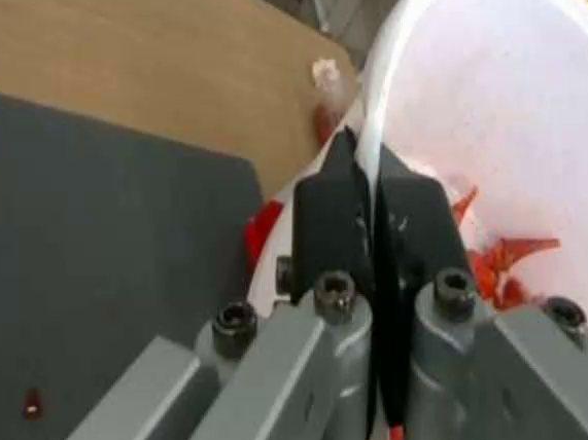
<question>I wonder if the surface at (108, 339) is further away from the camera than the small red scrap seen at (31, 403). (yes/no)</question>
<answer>yes</answer>
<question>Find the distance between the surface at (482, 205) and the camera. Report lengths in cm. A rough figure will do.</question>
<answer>23</answer>
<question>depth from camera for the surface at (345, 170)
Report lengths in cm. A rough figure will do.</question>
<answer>13</answer>
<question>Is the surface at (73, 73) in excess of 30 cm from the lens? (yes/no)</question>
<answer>yes</answer>
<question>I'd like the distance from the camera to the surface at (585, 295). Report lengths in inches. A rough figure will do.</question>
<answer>9</answer>
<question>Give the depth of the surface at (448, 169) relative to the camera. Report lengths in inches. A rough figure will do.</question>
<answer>9</answer>
